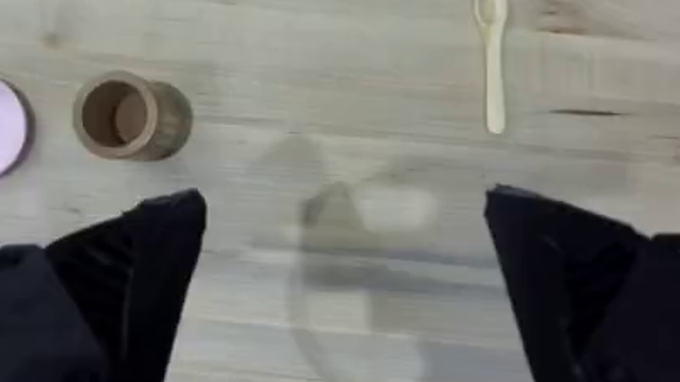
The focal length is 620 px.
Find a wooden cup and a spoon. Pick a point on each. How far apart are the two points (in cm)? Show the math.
Wooden cup: pixel (132, 110), depth ≈ 44.4 cm
Spoon: pixel (493, 5), depth ≈ 46.7 cm
Difference across the image ≈ 27.6 cm
Depth difference = 46.7 − 44.4 = 2.3 cm
Distance = √(difference across the image² + depth difference²) = √(27.6² + 2.3²) = 27.7 cm
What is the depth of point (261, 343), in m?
0.458
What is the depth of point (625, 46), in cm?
46.6
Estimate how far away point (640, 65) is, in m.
0.465
